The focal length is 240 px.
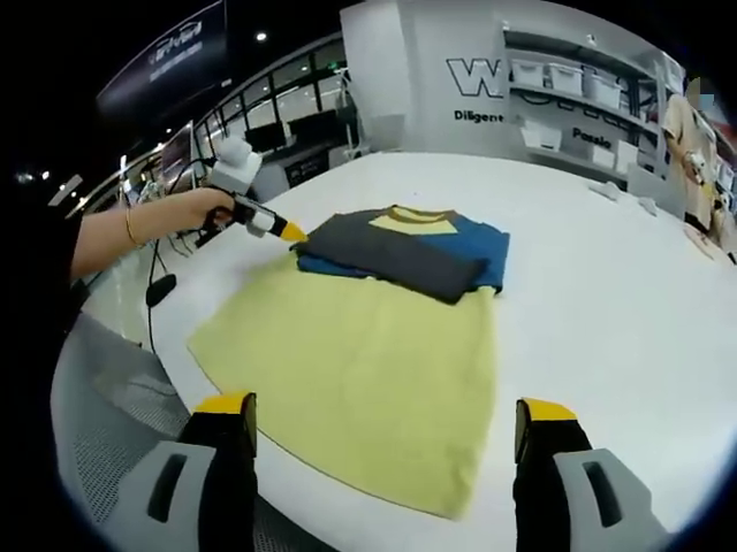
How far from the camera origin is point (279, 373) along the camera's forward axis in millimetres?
219

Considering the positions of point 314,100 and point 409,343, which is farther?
point 314,100

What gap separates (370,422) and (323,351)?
0.09 metres

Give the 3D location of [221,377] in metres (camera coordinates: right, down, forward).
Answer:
(-0.182, 0.103, 0.218)

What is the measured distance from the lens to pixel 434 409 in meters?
0.18

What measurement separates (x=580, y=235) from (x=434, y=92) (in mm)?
2504

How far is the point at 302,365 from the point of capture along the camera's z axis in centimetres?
22.5

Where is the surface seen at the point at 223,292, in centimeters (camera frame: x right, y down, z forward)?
(-26.5, 0.9, 34.5)

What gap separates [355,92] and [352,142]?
58.6cm

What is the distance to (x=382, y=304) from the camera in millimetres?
277

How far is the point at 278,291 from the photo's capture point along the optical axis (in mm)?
321

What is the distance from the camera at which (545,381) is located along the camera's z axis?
17.2 cm

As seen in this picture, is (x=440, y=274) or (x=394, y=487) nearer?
(x=394, y=487)

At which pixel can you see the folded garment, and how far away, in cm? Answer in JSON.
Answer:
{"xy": [403, 250], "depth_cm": 34.9}

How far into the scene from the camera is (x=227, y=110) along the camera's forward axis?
3.32 meters

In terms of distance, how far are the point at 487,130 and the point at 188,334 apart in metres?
2.76

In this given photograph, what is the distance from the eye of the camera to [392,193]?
56.5 cm

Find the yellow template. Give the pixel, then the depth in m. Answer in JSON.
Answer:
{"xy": [369, 368], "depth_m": 0.215}

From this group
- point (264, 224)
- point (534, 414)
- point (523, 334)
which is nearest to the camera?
point (534, 414)
